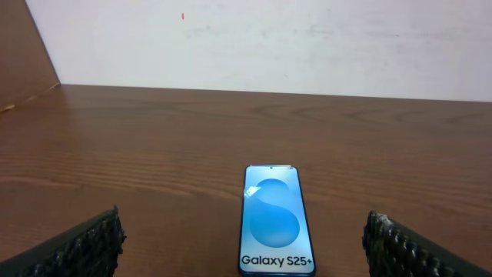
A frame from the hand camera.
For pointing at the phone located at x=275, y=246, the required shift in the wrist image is down.
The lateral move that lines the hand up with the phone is 3 cm to the right.
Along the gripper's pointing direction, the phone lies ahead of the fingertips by 11 cm.
